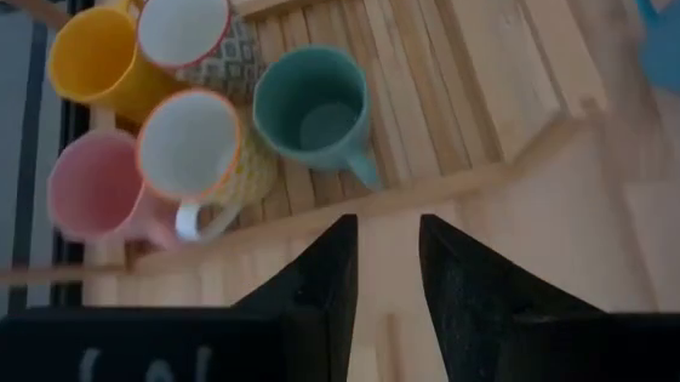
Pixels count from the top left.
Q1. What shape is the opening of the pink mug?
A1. Round

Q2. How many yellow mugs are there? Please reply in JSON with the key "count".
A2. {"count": 1}

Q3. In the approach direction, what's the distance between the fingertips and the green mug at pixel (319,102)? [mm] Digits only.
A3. 281

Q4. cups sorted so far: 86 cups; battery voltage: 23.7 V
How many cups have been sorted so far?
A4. 86 cups

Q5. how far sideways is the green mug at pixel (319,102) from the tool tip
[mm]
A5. left by 50

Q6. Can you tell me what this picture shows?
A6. A gripper's dark jaws are above a pale wooden surface, near a slatted wooden rack holding a group of colourful mugs.

